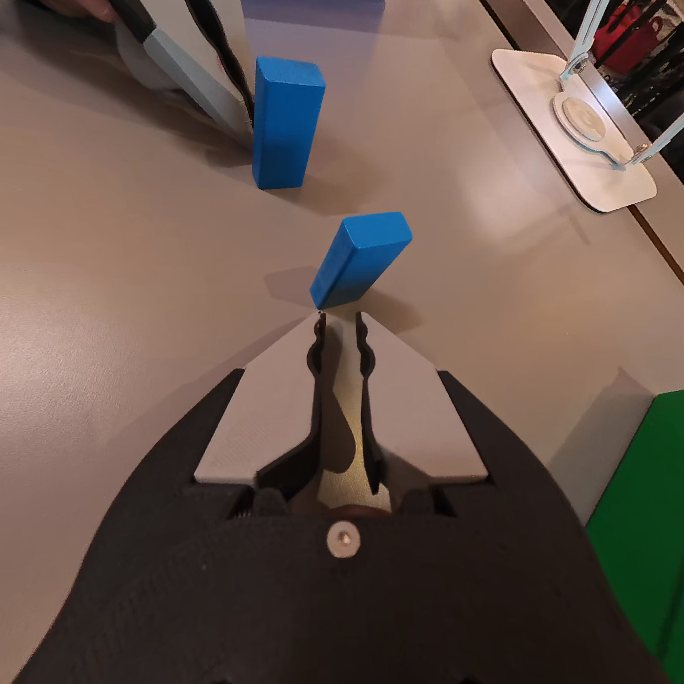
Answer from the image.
range to pixel 268,290 ... 16 centimetres
depth gap pixel 663,38 vs pixel 544,379 ... 185 centimetres
pixel 260,392 z-depth ... 9 centimetres
Euclidean distance pixel 663,38 to pixel 482,462 ... 374 centimetres
